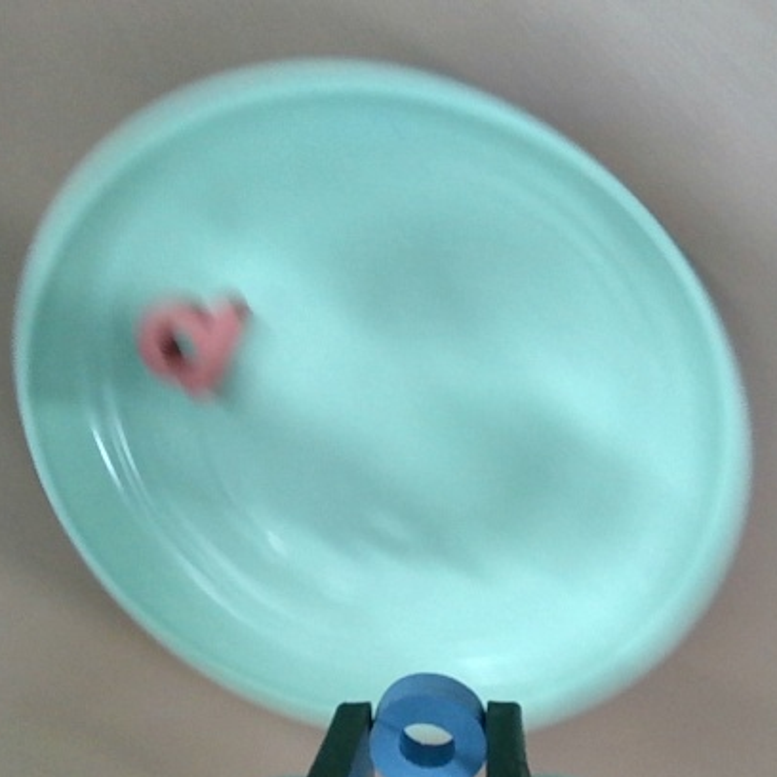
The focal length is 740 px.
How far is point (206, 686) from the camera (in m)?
0.284
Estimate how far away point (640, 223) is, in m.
0.172
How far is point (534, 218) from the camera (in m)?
0.183
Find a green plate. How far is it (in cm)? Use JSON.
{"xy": [656, 322], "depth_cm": 18.5}
